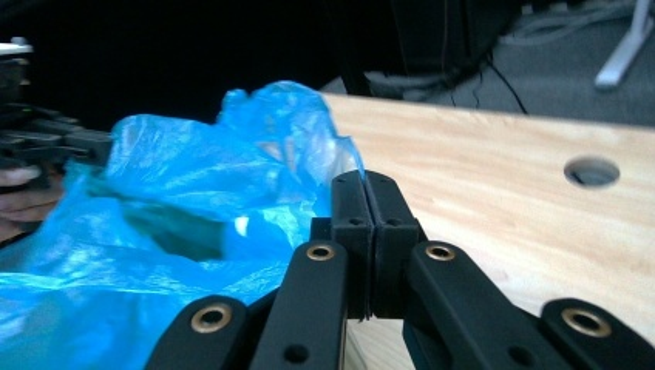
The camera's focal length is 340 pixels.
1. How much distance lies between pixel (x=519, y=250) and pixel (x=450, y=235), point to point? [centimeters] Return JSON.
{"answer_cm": 7.2}
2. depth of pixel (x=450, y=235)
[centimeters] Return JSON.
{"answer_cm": 38.7}
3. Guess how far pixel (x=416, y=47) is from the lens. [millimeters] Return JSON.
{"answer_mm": 1598}
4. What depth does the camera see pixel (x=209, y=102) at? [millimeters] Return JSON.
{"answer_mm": 1241}
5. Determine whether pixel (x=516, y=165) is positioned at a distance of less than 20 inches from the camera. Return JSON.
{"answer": true}
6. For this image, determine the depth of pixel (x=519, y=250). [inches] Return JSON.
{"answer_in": 13.5}
